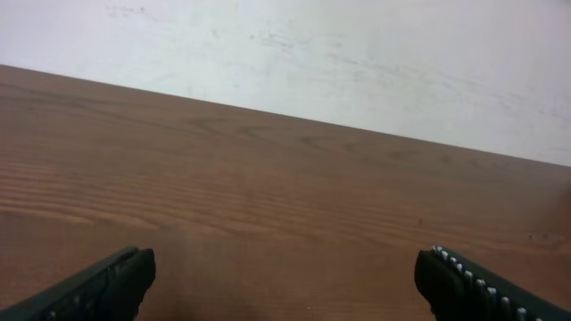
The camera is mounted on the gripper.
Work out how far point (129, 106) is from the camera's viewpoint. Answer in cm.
48.8 cm.

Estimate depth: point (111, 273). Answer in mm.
77 mm.

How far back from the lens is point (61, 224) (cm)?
27.3 cm.

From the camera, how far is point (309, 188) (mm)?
421 mm.

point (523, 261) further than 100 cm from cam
Nope.

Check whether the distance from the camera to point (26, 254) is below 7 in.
Nope.

